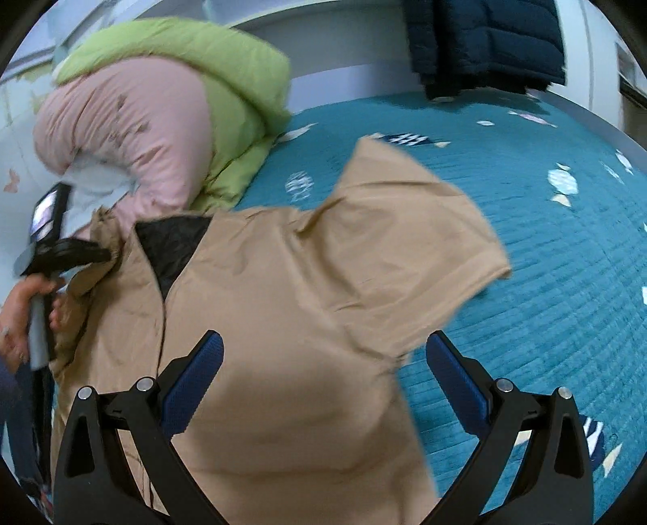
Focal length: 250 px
**Estimate depth: the tan jacket at pixel (x=283, y=323). Roughly is fine.**
19 centimetres.

**Which is at a greater distance from the camera, the spot at (x=371, y=130) or the spot at (x=258, y=442)?**
The spot at (x=371, y=130).

**quick q: the spot at (x=242, y=184) farther from cam than the spot at (x=409, y=340)? Yes or no?**
Yes.

**Which is farther from the spot the photo was taken from, the spot at (x=203, y=195) or the spot at (x=251, y=381)?**
The spot at (x=203, y=195).

**If I'm looking through this camera, how far away is the spot at (x=393, y=224)? Roughly is fine.**
16 centimetres.

**Please compute the straight-line distance between the spot at (x=258, y=442) and the tan jacket at pixel (x=283, y=323). Roughly is fine.**
9 centimetres.

**Checking: how far is the spot at (x=242, y=184) from the spot at (x=371, y=130)? Roughly is fine.**
31 centimetres.

**I'd like to know the distance between the spot at (x=251, y=381) and the spot at (x=203, y=195). Roughly is fine.**
34 centimetres.

